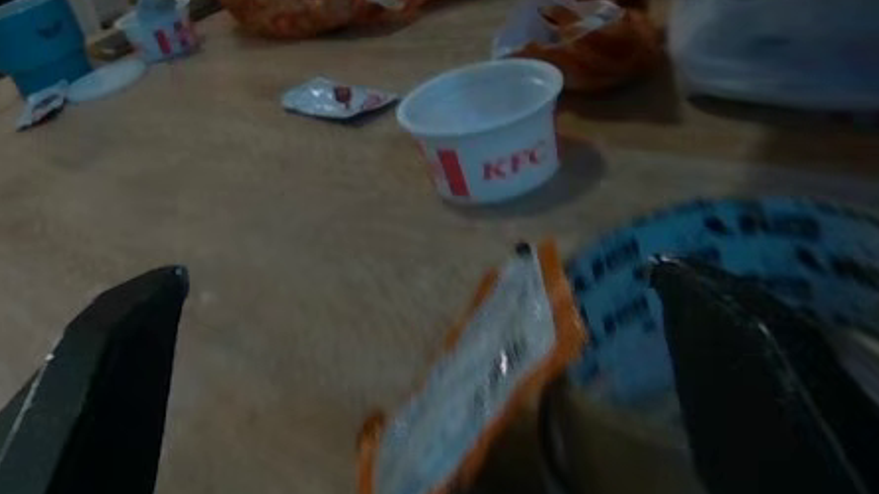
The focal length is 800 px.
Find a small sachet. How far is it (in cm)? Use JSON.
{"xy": [455, 427], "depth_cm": 17.5}
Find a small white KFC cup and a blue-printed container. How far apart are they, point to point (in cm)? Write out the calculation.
Small white KFC cup: pixel (482, 129), depth ≈ 30.7 cm
Blue-printed container: pixel (625, 307), depth ≈ 18.5 cm
Difference in the image plane ≈ 4.7 cm
Depth difference = 30.7 - 18.5 = 12.2 cm
Straight-line distance = √(difference in the image plane² + depth difference²) = √(4.7² + 12.2²) = 13.1 cm
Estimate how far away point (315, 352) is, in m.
0.27
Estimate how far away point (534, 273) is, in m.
0.18
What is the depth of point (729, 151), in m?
0.31
